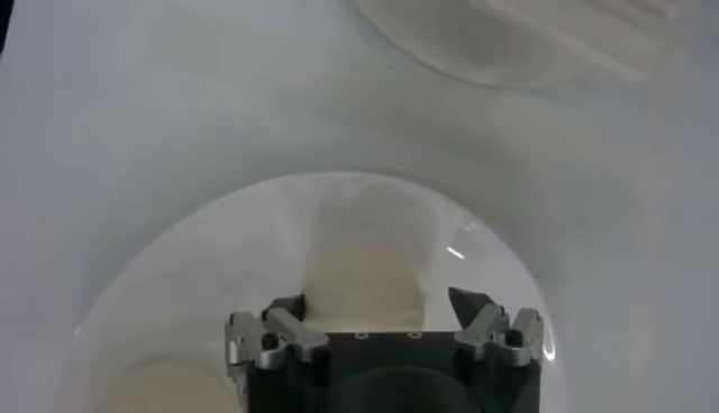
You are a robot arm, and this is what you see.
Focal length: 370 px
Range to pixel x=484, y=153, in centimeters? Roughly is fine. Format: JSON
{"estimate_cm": 27}
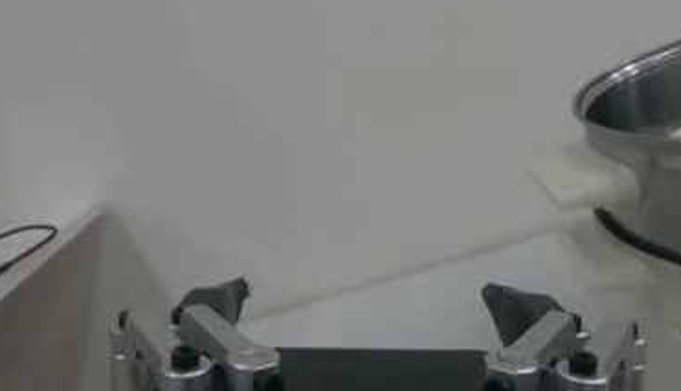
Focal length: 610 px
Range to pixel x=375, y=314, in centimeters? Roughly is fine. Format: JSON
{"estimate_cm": 68}
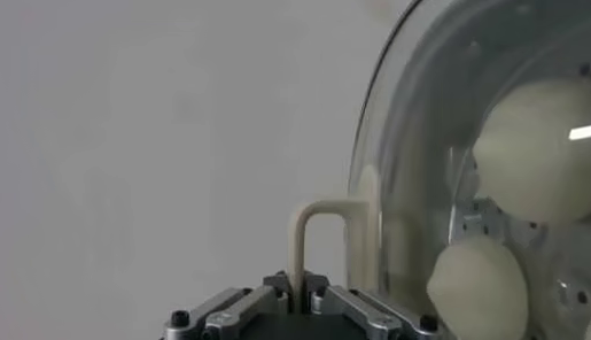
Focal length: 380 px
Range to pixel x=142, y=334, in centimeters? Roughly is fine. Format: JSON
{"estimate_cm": 48}
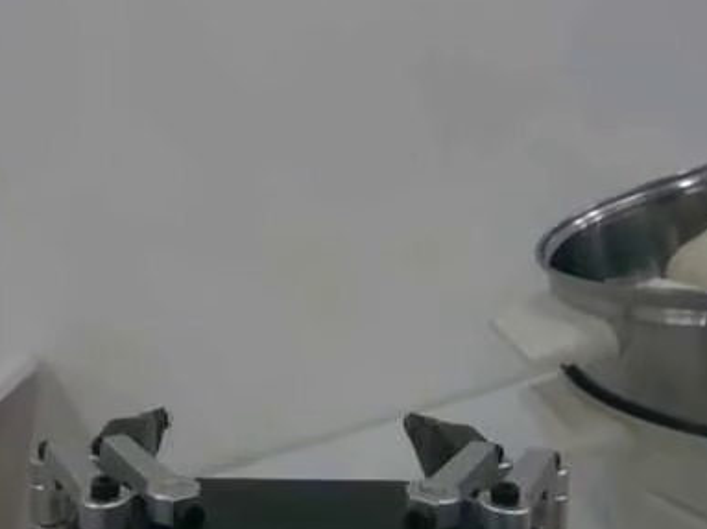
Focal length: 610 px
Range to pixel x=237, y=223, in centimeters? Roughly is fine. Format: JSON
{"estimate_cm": 66}
